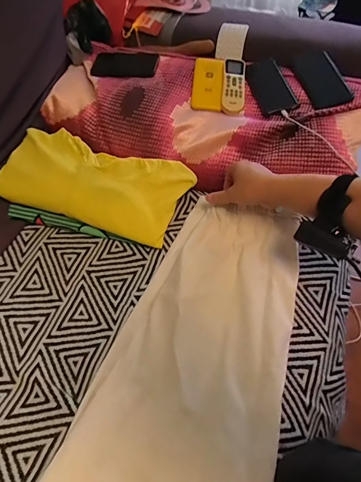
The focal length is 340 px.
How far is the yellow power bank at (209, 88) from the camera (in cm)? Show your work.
Endpoints: (208, 58), (204, 110)
Physical size ≈ 11.8 cm
Size in the image = sqrt((208 - 204)^2 + (110 - 58)^2) = 52 px
Depth = focal length * physical size / size in the image = 340 * 11.8 / 52 = 77.2 cm
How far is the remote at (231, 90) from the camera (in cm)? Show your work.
Endpoints: (236, 59), (231, 115)
Physical size ≈ 12.4 cm
Size in the image = sqrt((236 - 231)^2 + (115 - 59)^2) = 56 px
Depth = focal length * physical size / size in the image = 340 * 12.4 / 56 = 75.3 cm
